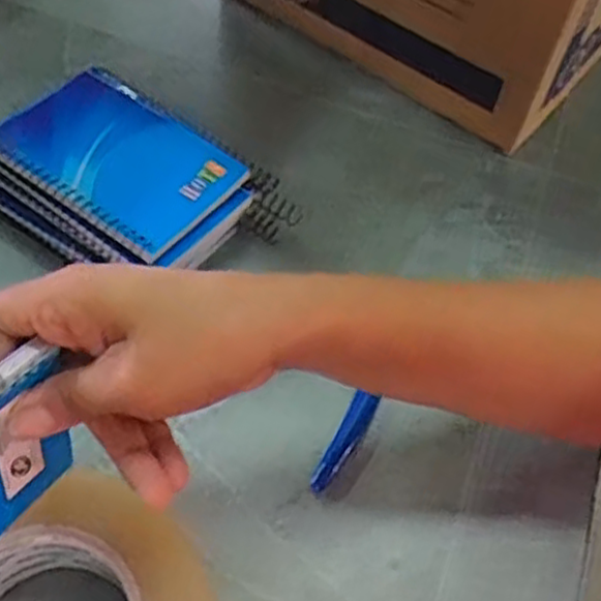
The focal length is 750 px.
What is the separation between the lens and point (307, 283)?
27.6 centimetres

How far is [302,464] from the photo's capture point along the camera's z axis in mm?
385

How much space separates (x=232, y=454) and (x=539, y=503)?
158mm

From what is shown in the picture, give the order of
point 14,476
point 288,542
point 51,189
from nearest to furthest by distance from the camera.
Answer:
1. point 14,476
2. point 288,542
3. point 51,189

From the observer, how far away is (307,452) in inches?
15.26

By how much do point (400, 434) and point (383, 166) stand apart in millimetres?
200

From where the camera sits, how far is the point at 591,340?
12.05 inches

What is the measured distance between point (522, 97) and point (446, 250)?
0.424 feet

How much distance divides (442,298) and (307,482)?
131 mm

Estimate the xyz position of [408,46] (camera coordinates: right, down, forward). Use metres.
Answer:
(0.075, -0.178, 0.522)

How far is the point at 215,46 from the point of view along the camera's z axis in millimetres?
573

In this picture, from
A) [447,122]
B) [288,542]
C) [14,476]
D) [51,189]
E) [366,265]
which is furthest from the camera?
[447,122]

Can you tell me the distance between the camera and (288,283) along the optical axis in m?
0.27

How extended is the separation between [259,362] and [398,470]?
0.15 m

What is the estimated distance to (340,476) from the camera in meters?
0.38

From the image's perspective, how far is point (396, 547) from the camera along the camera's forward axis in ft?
1.21

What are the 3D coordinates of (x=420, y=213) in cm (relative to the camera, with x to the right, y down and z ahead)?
(7.8, -5.7, 48.9)

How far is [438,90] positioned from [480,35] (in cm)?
5.6

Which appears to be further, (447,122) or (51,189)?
(447,122)

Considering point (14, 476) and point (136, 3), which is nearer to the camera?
point (14, 476)

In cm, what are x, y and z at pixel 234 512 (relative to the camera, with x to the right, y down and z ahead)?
(-3.2, 10.3, 37.1)

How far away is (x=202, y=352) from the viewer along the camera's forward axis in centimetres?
25.9

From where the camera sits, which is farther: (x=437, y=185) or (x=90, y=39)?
(x=90, y=39)
